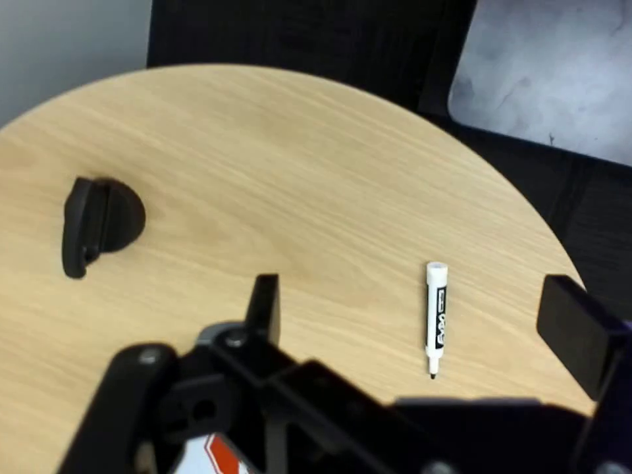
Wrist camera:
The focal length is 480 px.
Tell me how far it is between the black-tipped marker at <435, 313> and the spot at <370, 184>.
About 0.131 metres.
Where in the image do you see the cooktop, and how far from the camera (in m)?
I don't see the cooktop anywhere in the frame.
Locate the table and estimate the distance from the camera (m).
<288, 164>, 0.425 metres
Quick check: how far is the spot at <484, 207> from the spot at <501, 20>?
Around 0.149 metres, point to point.
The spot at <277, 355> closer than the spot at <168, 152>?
Yes
